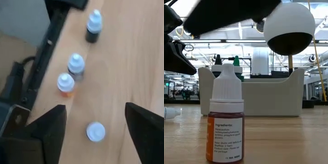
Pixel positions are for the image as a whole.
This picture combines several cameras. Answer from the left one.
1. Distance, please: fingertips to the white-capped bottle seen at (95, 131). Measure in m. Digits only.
0.034
